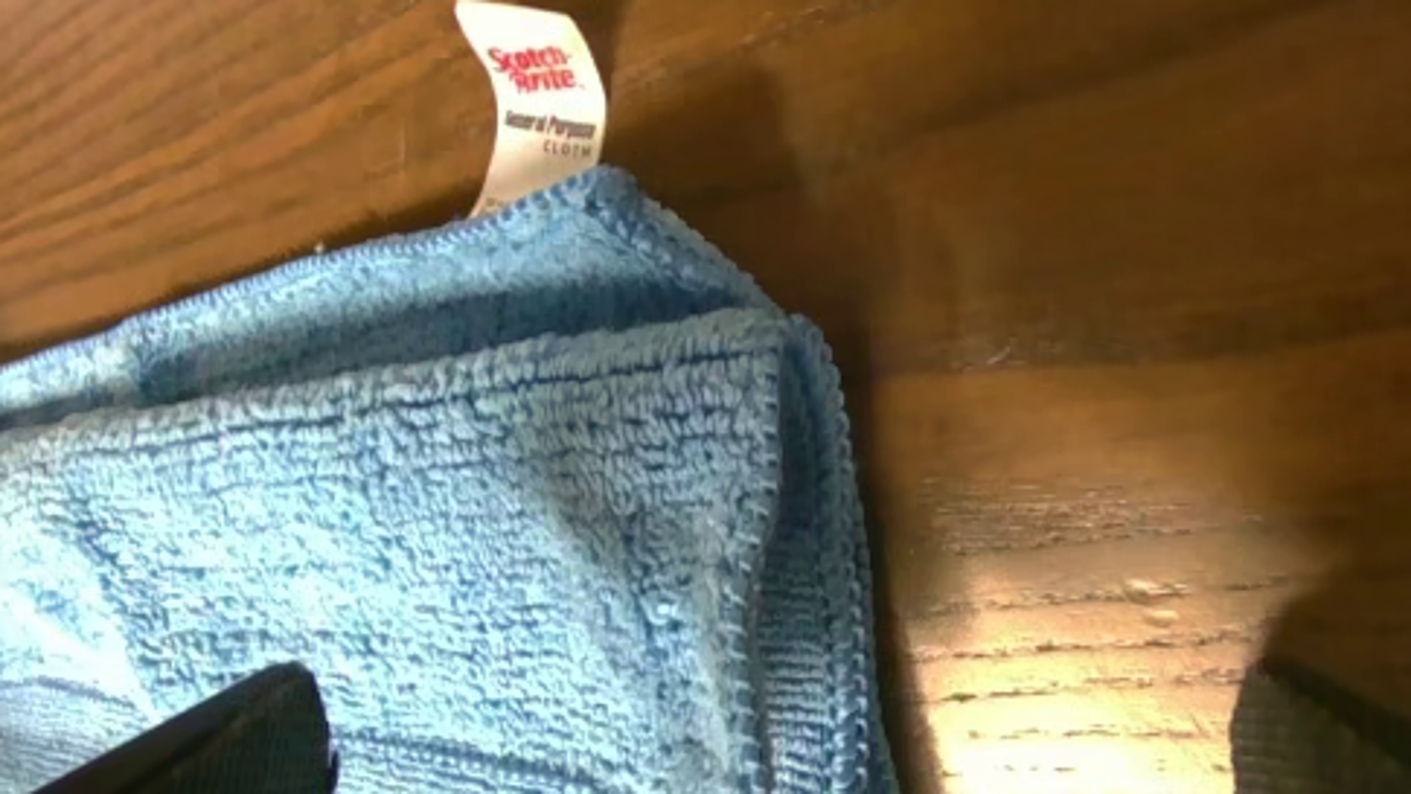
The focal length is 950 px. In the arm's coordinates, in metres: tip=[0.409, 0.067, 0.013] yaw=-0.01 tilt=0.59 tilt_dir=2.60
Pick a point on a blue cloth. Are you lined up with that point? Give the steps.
Blue cloth: at (449, 469)
Where the gripper would land: (818, 691)
Offset right in the image ≈ -0.047 m
Offset up in the image ≈ 0.021 m
Image right, in the arm's axes = (cos(yaw), sin(yaw)) = (cos(-0.01), sin(-0.01)) = (1.000, -0.010)
Image up, in the arm's axes = (-sin(yaw), cos(yaw)) = (0.010, 1.000)
Move = offset right · image right + offset up · image up = -0.047 · (1.000, -0.010) + 0.021 · (0.010, 1.000) = (-0.047, 0.021) m
Goal = tip + move = (0.409, 0.067) + (-0.047, 0.021) = (0.362, 0.088) m
Length of the move = √((-0.047)² + 0.021²) = 0.051 m
Lined up (within 0.02 m)? 0.051 ≥ 0.02, so no
